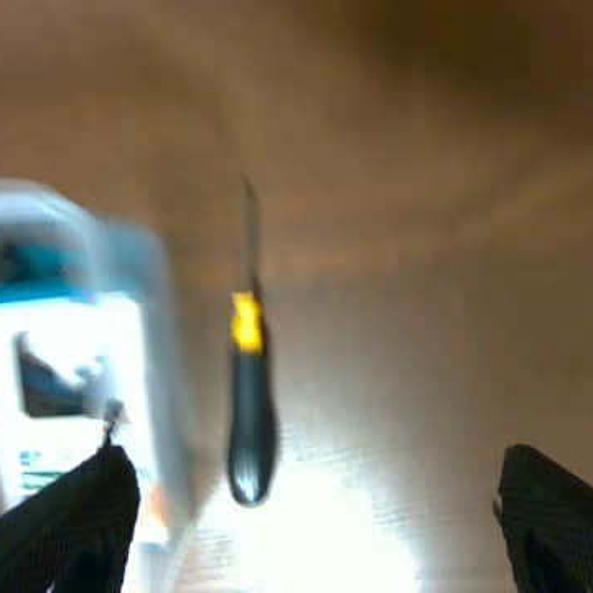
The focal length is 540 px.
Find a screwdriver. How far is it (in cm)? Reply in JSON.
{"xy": [251, 438], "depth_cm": 25.2}
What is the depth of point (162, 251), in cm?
26.1
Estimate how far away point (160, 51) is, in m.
0.251
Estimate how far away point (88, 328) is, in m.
0.243
